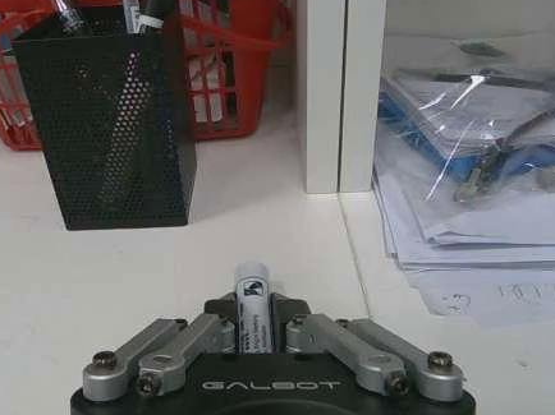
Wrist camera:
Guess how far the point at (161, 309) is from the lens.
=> 22.8 cm.
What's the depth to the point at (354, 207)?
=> 29.4 cm.
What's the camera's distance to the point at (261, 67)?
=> 33.6 cm.
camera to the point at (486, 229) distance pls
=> 25.3 cm.
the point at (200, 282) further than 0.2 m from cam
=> Yes.
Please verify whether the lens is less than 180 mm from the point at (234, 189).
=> No.
